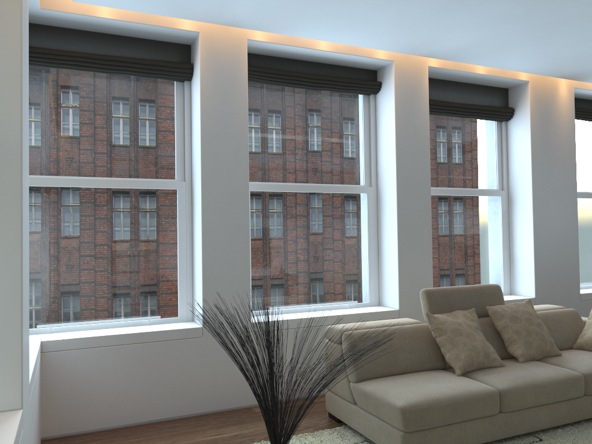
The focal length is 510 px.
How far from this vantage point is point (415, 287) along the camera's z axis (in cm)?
483

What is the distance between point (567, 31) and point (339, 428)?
141 inches

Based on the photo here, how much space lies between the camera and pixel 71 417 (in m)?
3.60

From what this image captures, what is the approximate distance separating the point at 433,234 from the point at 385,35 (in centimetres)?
214

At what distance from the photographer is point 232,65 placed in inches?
164

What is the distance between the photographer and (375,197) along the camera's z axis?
5.07 meters

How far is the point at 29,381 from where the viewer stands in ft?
8.35

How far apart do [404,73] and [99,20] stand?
2702mm

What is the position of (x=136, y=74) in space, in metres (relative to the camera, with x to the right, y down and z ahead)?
(-1.29, -1.19, 4.14)

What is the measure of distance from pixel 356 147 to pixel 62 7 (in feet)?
9.09

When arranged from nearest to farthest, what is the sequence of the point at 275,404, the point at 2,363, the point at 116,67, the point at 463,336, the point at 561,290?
1. the point at 2,363
2. the point at 275,404
3. the point at 463,336
4. the point at 116,67
5. the point at 561,290

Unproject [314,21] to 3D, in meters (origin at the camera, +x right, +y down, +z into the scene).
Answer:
(0.14, -1.52, 3.87)

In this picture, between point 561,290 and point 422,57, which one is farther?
point 561,290

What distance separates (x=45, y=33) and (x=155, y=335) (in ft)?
7.96

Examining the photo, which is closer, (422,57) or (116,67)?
(116,67)

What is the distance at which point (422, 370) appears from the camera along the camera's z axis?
3682 mm

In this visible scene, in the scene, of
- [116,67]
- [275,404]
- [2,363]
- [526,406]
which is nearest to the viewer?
[2,363]

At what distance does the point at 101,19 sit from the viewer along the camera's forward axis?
3.79 metres

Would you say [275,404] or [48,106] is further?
[48,106]

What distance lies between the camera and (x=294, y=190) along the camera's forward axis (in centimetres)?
471

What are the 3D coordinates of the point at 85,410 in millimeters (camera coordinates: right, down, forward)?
(-1493, 1341, 3644)

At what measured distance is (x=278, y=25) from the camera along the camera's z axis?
13.0 feet

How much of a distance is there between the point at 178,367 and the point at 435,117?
3.60 metres
